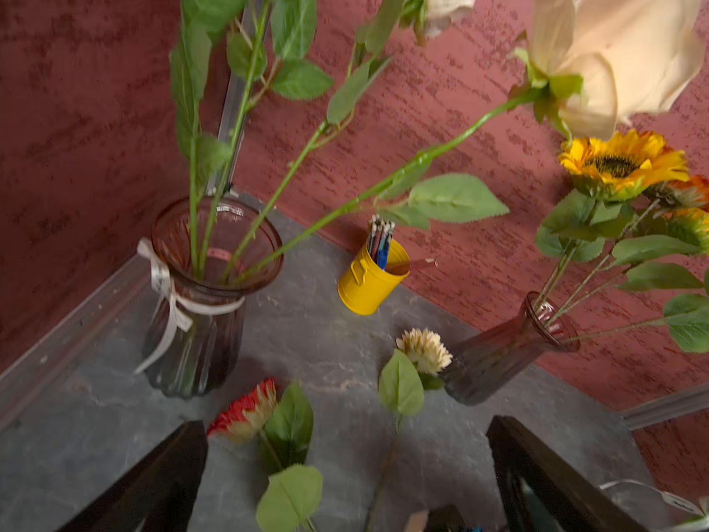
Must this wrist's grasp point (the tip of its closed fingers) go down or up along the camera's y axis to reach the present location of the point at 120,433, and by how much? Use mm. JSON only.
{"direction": "down", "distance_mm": 110}

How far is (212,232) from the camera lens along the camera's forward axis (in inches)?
10.63

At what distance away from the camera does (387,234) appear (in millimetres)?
458

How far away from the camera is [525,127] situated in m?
0.473

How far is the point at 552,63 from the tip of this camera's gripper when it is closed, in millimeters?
187

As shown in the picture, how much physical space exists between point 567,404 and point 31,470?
93.2cm

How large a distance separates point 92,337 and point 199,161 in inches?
10.89

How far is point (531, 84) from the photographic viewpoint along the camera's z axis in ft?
0.547

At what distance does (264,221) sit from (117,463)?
10.43 inches

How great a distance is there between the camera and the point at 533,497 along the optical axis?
80mm

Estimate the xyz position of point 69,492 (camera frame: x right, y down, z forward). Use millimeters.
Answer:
(-255, 190, 262)

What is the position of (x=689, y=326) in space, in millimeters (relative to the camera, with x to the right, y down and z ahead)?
(430, 72, 393)

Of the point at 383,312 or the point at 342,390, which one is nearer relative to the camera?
the point at 342,390

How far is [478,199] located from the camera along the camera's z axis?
19.3cm

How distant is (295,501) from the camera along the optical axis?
1.007 ft

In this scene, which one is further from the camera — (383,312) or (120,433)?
(383,312)

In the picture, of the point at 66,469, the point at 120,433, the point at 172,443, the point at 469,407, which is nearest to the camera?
the point at 172,443

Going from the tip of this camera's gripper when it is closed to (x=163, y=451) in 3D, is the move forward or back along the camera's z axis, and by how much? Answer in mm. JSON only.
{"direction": "back", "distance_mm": 18}

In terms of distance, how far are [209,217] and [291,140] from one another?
35.8cm

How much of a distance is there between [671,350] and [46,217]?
1.114 metres

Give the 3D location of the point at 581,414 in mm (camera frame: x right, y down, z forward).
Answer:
(543, 333, 727)

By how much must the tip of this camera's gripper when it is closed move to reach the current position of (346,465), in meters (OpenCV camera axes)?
(-0.009, 0.194, 0.296)

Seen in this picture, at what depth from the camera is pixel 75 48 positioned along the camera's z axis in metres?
0.221

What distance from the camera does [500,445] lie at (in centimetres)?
9.2

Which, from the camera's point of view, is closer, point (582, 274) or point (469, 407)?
point (469, 407)

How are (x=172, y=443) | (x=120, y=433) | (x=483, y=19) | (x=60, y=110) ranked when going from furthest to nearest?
(x=483, y=19) → (x=120, y=433) → (x=60, y=110) → (x=172, y=443)

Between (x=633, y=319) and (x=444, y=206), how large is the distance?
732mm
